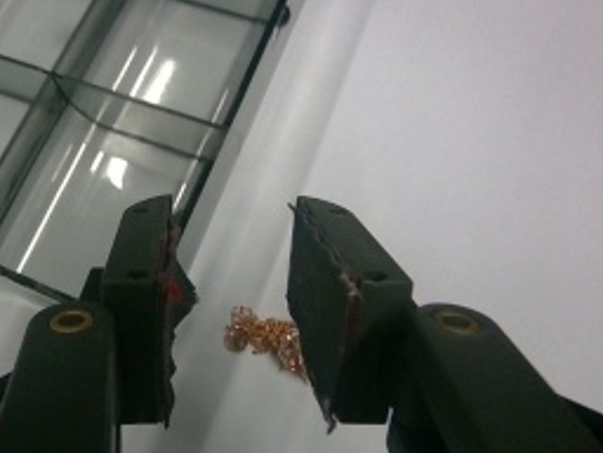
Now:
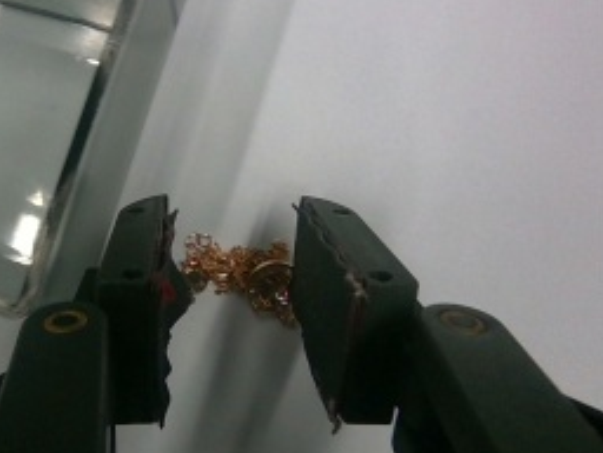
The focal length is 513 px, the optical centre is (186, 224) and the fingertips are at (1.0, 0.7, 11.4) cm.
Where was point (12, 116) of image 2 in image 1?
[109, 213]
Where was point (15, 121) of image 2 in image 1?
[110, 216]
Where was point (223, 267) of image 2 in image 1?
[260, 331]
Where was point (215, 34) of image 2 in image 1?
[262, 164]
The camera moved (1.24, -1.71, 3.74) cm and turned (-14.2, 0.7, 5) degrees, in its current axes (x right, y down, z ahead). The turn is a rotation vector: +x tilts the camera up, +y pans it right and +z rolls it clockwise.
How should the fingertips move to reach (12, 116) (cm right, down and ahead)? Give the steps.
Same point in image 1: (109, 213)
Lens distortion: small
Corrected for the turn = (109, 213) rotated by (14.2, -0.7, -5) degrees = (93, 90)
Disparity in x = 93 - 12 = 81 px
Pixels from centre = 93 - 186 = -93 px
Depth = (focal length · move right - pixels from centre · move ahead) / disparity = (513 · 1.24 - (-93) · 3.74) / 81 = (636.12 - (-347.82)) / 81 = 983.94 / 81 = 12.1 cm
Right of the camera = (x - centre x) · depth / focal length = (12 - 186) · 12.1 / 513 = -4.1 cm
Down from the camera = (y - centre y) · depth / focal length = (116 - 224) · 12.1 / 513 = -2.5 cm
Offset = (right, down, depth) - fingertips = (-4.1, -2.5, 12.1) - (1.0, 0.7, 11.4) = (-5.1, -3.2, 0.7) cm
Is that point where the fingertips would close? no
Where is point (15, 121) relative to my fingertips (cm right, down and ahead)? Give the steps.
Same point in image 1: (110, 216)
Lens distortion: small
Corrected for the turn = (110, 216) rotated by (14.2, -0.7, -5) degrees = (95, 93)
Disparity in x = 95 - 15 = 80 px
Pixels from centre = 95 - 186 = -91 px
Depth = (focal length · move right - pixels from centre · move ahead) / disparity = (513 · 1.24 - (-91) · 3.74) / 80 = (636.12 - (-340.34)) / 80 = 976.46 / 80 = 12.2 cm
Right of the camera = (x - centre x) · depth / focal length = (15 - 186) · 12.2 / 513 = -4.1 cm
Down from the camera = (y - centre y) · depth / focal length = (121 - 224) · 12.2 / 513 = -2.4 cm
Offset = (right, down, depth) - fingertips = (-4.1, -2.4, 12.2) - (1.0, 0.7, 11.4) = (-5.1, -3.1, 0.8) cm
Is that point where the fingertips would close? no
